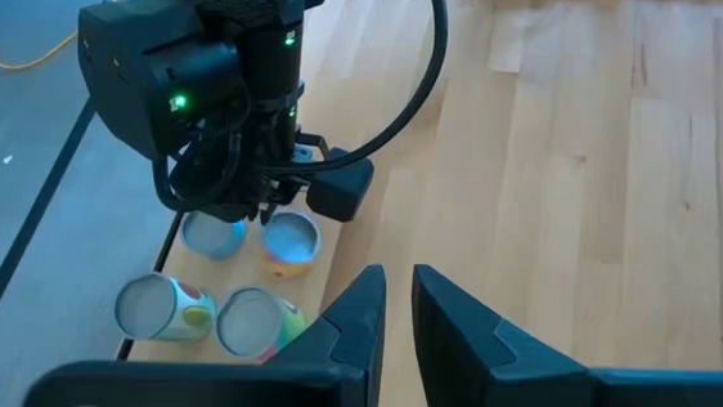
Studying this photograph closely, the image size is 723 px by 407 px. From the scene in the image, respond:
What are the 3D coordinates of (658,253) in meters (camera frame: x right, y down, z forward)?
(0.333, 0.056, 0.466)

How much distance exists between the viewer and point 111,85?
22.0 cm

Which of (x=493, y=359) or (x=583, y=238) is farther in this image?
(x=583, y=238)

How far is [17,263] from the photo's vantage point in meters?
1.57

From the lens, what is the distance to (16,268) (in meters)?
1.57

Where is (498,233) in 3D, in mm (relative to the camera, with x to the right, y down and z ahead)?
(164, 36, 500)

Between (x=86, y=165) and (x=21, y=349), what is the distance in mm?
730

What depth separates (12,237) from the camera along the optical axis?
5.326 feet

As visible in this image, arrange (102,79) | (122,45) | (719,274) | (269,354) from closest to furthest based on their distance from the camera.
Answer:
(122,45) < (102,79) < (269,354) < (719,274)

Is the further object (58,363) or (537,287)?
(58,363)

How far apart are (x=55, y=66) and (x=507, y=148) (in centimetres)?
224.9

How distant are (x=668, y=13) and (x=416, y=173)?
1.391ft

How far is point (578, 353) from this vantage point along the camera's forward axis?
1.440ft

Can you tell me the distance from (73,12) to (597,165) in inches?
99.49

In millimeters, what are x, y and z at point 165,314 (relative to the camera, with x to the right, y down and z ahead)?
(-186, 105, 389)

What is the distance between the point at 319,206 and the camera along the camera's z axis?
330 mm

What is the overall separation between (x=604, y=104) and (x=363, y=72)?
0.33 m

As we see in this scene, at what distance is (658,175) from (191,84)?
0.53 m

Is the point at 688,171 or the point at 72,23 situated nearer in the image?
the point at 688,171

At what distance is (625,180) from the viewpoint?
1.646 feet

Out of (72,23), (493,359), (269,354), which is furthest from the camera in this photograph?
(72,23)

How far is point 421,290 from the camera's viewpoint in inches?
3.63

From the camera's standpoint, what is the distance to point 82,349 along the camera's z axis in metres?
1.40
